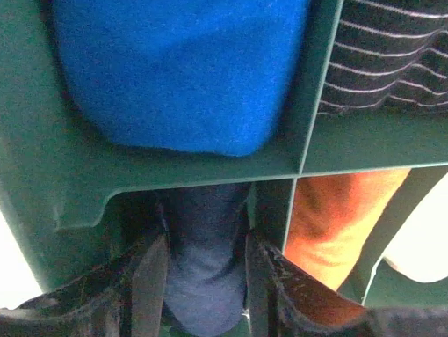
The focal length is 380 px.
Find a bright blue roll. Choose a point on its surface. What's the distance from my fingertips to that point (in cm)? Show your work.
Where the fingertips would meet: pixel (205, 232), depth: about 14.9 cm
Bright blue roll: pixel (179, 44), depth: about 7.5 cm
Ahead = object depth - fingertip depth = 7.5 - 14.9 = -7.4 cm
Right of the fingertips: about -0.2 cm
Down from the fingertips: about -4.6 cm
Distance = sqrt(ahead^2 + right^2 + down^2) = sqrt((-7.4)^2 + (-0.2)^2 + (-4.6)^2) = 8.7 cm
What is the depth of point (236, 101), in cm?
8.4
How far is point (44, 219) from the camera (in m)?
0.08
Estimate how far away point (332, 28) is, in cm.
7.4
